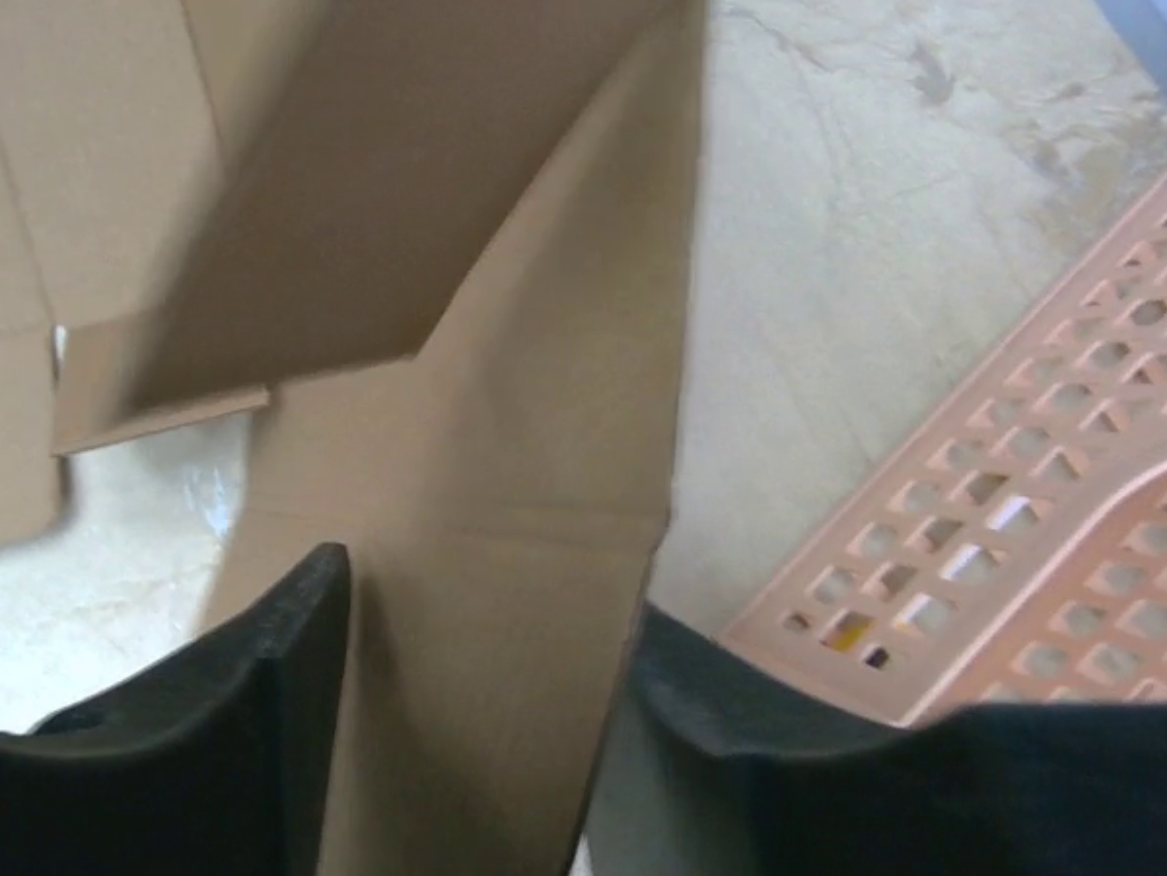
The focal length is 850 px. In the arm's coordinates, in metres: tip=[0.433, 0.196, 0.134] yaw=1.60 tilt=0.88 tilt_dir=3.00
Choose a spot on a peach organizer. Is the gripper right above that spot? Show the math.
Peach organizer: at (1037, 565)
Where the gripper would land: (452, 557)
Offset right in the image: about 0.163 m
Offset up in the image: about -0.012 m
Image right, in the arm's axes = (cos(yaw), sin(yaw)) = (cos(1.60), sin(1.60)) = (-0.029, 1.000)
Image up, in the arm's axes = (-sin(yaw), cos(yaw)) = (-1.000, -0.029)
Move = offset right * image right + offset up * image up = 0.163 * (-0.029, 1.000) + (-0.012) * (-1.000, -0.029) = (0.007, 0.163) m
Target = tip + move = (0.433, 0.196) + (0.007, 0.163) = (0.440, 0.359) m
Length of the move = sqrt(0.007^2 + 0.163^2) = 0.163 m
Lined up (within 0.02 m)? 0.163 >= 0.02, so no
